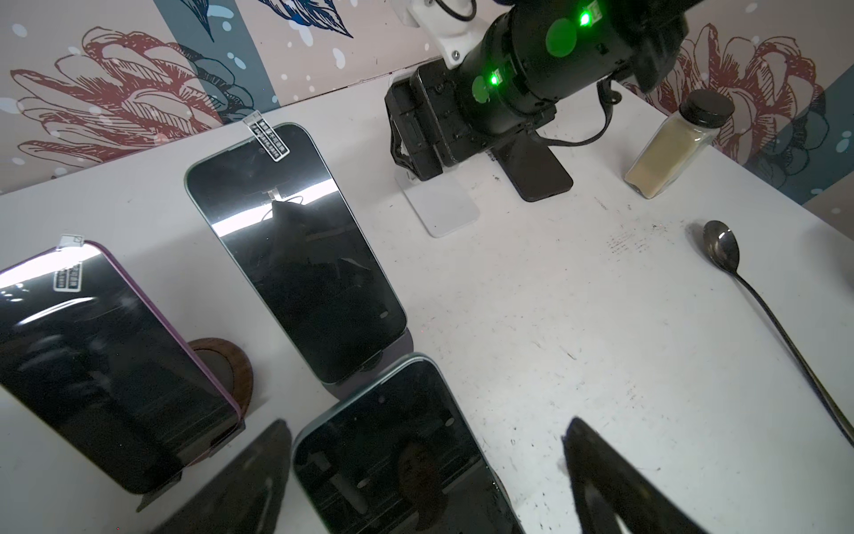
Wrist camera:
A gripper closing on the spice jar @ (674, 143) needs an opening of about 5 cm.
The spice jar @ (674, 143) and the spoon @ (739, 273) are 15 cm apart.
